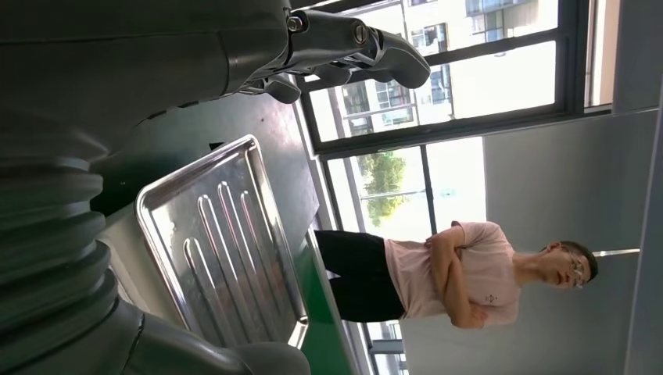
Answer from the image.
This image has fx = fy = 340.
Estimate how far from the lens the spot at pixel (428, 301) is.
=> Approx. 1.51 meters
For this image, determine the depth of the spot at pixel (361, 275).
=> Approx. 1.60 meters
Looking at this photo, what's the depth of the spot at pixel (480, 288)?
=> Approx. 1.44 meters
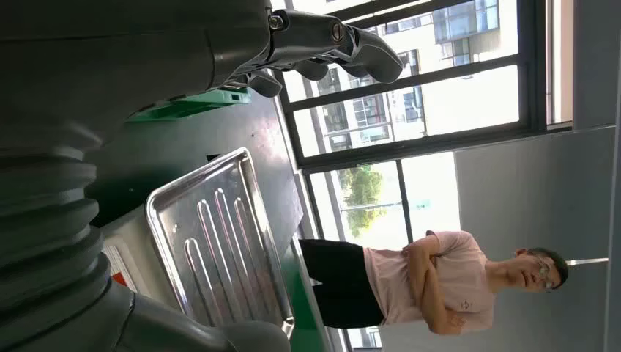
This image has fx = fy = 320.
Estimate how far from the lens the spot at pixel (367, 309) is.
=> Approx. 1.51 meters
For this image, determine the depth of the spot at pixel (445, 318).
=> Approx. 1.38 meters
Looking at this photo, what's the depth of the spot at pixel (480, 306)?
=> Approx. 1.37 meters
